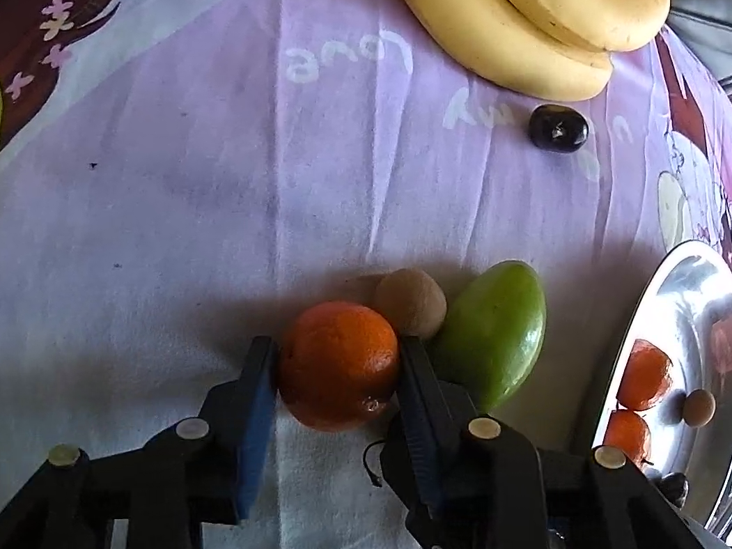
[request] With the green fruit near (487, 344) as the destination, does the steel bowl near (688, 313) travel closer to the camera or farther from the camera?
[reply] closer
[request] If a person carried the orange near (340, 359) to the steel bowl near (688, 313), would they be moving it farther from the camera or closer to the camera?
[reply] farther
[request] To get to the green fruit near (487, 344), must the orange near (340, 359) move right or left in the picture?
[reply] right
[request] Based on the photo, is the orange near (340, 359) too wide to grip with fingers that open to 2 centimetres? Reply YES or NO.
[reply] YES
